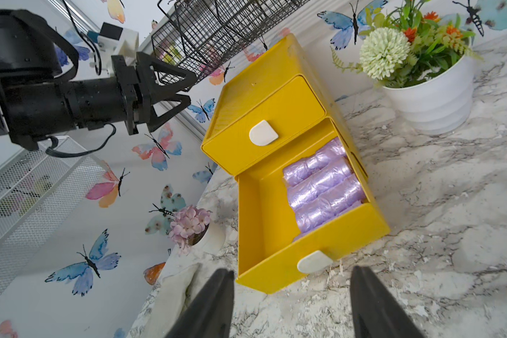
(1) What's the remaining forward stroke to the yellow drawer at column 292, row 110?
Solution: around 0.263 m
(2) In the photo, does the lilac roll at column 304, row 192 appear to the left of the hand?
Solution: nope
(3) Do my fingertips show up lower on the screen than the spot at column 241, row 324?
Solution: nope
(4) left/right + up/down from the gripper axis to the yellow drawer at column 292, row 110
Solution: right: 0.007 m, then down: 0.025 m
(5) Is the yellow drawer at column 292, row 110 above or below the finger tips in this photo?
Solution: above
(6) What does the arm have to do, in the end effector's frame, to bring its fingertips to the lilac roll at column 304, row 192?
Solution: right: 0.024 m, then down: 0.124 m, then forward: 0.220 m
